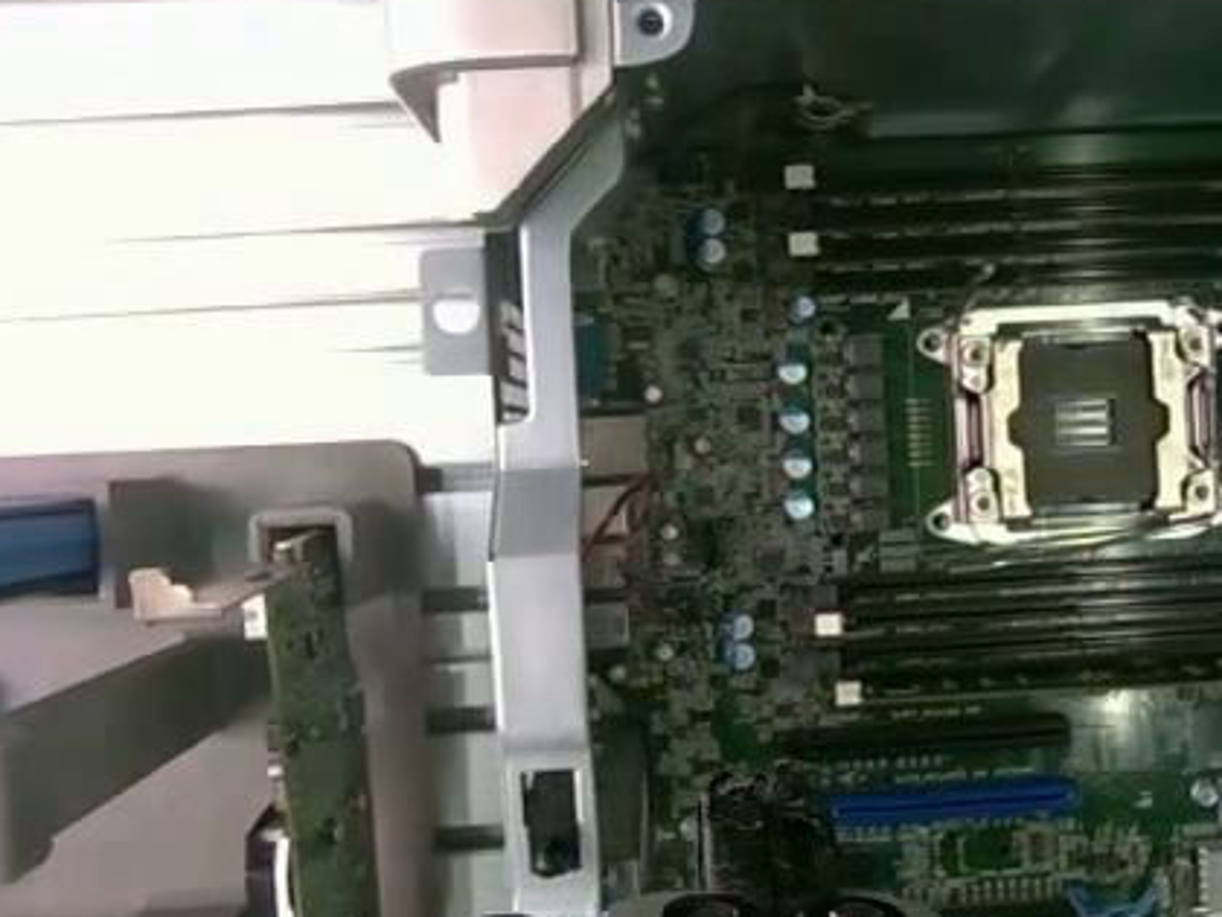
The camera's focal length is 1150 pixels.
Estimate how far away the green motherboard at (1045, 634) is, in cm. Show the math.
Physical size ≈ 24.1 cm
Opposite edges: (1045, 141), (1045, 900)
Size in pixels = 900 − 141 = 759 px
Depth = focal length × physical size ÷ size in pixels = 1150 × 24.1 ÷ 759 = 36.5 cm
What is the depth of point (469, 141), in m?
0.210
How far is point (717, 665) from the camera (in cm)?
36.1
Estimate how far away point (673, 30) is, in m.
0.209
